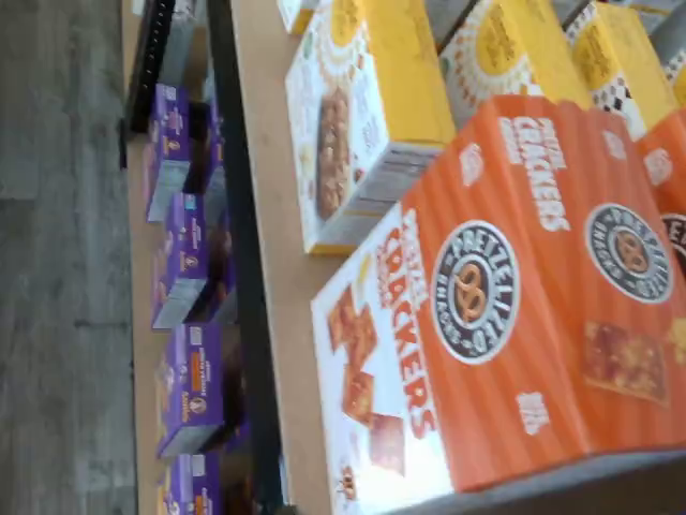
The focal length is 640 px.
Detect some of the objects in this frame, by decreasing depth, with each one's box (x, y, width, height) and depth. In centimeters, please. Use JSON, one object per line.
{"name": "purple box", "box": [204, 116, 23, 108], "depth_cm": 104.3}
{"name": "purple box", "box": [209, 210, 28, 115], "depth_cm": 101.3}
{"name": "purple box", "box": [144, 84, 47, 138], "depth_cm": 96.7}
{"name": "purple box", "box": [152, 193, 57, 136], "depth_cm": 89.7}
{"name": "purple box", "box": [155, 323, 69, 134], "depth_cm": 81.6}
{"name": "purple box", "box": [158, 453, 65, 62], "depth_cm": 77.7}
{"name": "yellow and white box", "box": [567, 1, 110, 138], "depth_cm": 46.4}
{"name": "yellow and white box", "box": [286, 0, 168, 254], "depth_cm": 35.9}
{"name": "orange cracker box", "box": [312, 95, 374, 419], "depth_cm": 22.8}

